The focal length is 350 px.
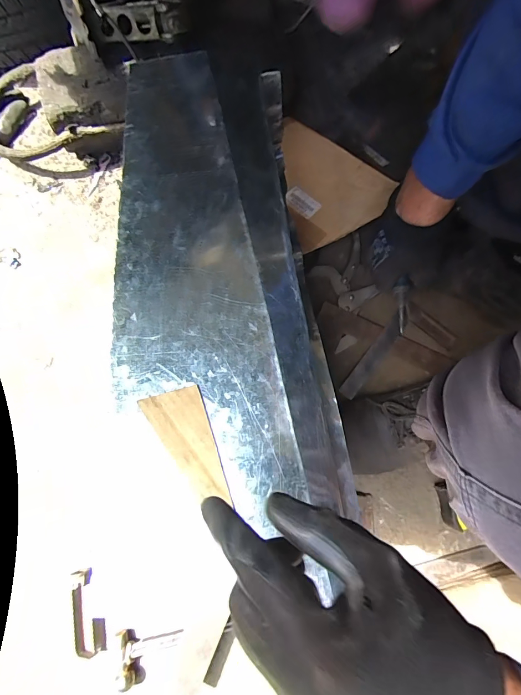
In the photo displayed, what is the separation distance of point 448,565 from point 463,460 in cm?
49.7

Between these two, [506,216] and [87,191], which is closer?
[506,216]

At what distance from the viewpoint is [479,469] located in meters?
0.165

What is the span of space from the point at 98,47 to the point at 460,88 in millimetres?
564

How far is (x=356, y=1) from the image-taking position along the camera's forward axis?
0.566 meters

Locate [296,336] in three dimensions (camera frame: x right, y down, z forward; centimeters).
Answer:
(3.6, -1.1, 35.0)

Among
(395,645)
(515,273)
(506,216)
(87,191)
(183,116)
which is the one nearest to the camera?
(395,645)

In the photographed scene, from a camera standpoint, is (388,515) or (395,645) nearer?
(395,645)

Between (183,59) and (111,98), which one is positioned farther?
(111,98)

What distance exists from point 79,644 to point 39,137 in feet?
2.763

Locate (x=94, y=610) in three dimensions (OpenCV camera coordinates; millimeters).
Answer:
(-245, 387, 518)

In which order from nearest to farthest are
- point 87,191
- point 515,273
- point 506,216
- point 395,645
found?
point 395,645
point 506,216
point 515,273
point 87,191

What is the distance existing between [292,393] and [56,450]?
46.6 centimetres

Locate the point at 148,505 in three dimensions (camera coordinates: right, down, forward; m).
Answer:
(-0.186, 0.263, 0.585)

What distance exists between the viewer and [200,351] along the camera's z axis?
34.0 centimetres

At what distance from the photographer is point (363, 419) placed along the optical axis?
0.524m

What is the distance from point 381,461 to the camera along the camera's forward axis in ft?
1.742

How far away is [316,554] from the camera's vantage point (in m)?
0.193

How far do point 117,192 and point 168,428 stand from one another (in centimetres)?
51.4

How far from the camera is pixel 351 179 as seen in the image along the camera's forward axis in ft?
2.057

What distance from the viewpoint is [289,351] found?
0.345 meters

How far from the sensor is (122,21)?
1.753 ft

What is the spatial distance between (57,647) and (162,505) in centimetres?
43.5
